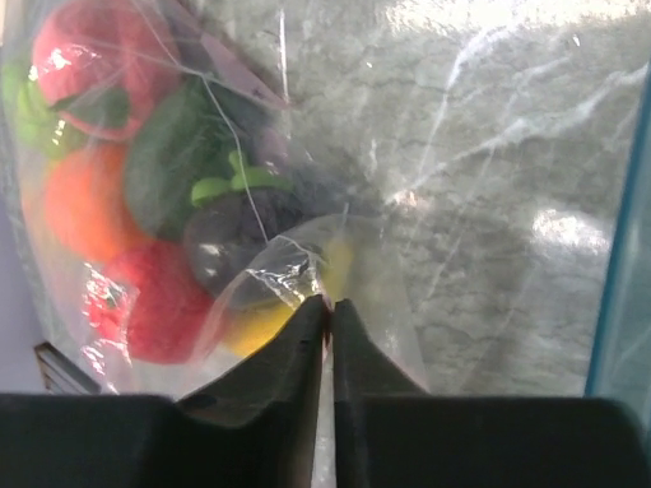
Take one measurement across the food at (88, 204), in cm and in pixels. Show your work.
Real size ≈ 6.3 cm
Edges: (79, 150), (99, 262)
Size in the image = √((99 - 79)² + (262 - 150)²) = 114 px
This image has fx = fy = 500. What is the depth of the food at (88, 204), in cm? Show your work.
Depth = focal length · real size / size in the image = 500 · 6.3 / 114 = 27.6 cm
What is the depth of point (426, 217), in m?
0.22
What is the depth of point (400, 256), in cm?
23.1
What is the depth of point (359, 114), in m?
0.22
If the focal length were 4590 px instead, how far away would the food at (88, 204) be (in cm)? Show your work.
Depth = focal length · real size / size in the image = 4590 · 6.3 / 114 = 253.7 cm
